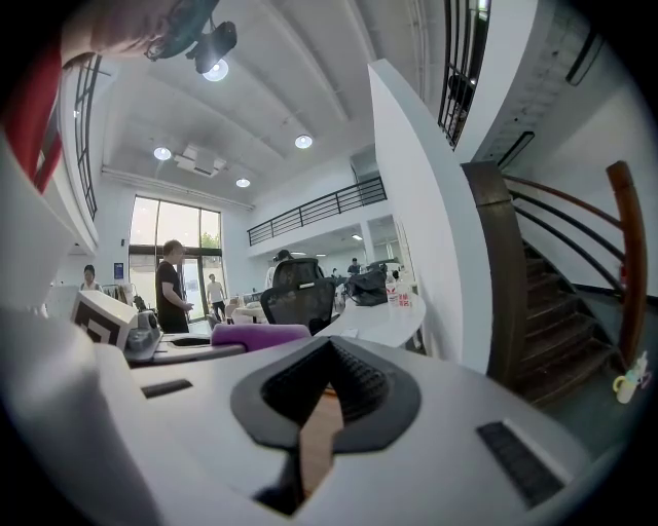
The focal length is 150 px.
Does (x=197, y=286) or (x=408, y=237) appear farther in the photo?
(x=197, y=286)

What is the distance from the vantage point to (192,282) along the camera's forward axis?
4.255 m

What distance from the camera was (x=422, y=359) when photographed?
0.213 ft

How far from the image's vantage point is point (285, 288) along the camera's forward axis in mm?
816

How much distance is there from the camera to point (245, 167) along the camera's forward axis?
16.411 feet

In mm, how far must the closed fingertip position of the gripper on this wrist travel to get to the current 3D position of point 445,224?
507

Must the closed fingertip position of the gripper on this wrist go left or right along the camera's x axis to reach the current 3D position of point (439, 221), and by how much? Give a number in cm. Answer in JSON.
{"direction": "right", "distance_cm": 38.9}

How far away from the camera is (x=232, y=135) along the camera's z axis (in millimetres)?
3487

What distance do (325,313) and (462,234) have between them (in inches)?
34.86

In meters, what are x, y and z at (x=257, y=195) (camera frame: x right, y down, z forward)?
(-3.147, -2.897, 6.207)

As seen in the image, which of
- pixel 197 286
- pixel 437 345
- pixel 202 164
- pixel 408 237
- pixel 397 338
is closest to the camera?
pixel 397 338

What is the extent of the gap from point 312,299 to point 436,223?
76.3cm

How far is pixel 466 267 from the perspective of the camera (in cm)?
35.8

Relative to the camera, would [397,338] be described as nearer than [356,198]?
Yes

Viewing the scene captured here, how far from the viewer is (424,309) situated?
2.238 feet

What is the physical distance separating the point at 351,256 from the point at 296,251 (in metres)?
2.115

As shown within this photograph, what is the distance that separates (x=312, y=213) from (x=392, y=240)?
2.744m

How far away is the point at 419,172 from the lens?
0.522 metres

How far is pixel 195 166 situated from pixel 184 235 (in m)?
2.355

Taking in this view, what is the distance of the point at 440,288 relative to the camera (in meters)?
0.608

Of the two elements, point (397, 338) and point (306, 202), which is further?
point (306, 202)

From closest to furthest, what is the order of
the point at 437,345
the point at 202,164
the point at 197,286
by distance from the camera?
the point at 437,345 < the point at 202,164 < the point at 197,286

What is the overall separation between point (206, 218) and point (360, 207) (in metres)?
5.682

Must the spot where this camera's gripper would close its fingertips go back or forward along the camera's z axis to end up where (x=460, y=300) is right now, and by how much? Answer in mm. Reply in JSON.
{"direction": "forward", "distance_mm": 278}

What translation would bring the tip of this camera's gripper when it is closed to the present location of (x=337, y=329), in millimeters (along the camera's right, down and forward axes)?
(48, 270, 598)

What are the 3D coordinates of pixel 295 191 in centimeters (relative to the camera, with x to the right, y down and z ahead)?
(-123.2, -257.4, 538.2)

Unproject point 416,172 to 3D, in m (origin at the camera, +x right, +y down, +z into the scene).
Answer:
(0.380, -0.387, 0.567)
